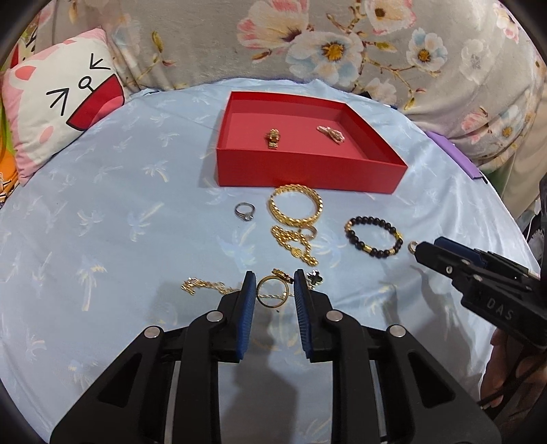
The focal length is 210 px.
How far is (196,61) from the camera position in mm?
420

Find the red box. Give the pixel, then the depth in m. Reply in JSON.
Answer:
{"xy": [308, 171], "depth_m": 0.226}

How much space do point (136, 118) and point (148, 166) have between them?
205mm

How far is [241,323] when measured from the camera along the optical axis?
0.236ft

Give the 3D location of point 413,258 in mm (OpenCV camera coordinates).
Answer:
(155, 41, 195)

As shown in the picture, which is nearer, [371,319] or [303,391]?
[303,391]

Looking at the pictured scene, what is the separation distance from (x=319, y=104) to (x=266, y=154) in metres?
0.270

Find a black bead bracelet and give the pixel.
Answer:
(373, 236)

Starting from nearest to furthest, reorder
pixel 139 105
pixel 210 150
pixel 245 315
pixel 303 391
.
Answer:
pixel 245 315 → pixel 303 391 → pixel 210 150 → pixel 139 105

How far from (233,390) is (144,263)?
0.410 feet

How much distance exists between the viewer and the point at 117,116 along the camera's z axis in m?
0.337

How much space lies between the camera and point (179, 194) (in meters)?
0.216

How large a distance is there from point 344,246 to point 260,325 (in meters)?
0.110

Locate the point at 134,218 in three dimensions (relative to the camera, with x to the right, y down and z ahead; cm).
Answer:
(-14.5, -0.4, 18.5)

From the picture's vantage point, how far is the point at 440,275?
0.181 m

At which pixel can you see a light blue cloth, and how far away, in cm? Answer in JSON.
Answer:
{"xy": [103, 239], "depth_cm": 16.1}

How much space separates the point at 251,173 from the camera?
22.1 centimetres

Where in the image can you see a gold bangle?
(296, 206)

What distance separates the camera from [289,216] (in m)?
0.213

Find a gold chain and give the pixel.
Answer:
(295, 247)

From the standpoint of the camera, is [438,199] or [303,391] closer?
[303,391]

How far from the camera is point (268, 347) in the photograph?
129mm

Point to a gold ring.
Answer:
[272,295]
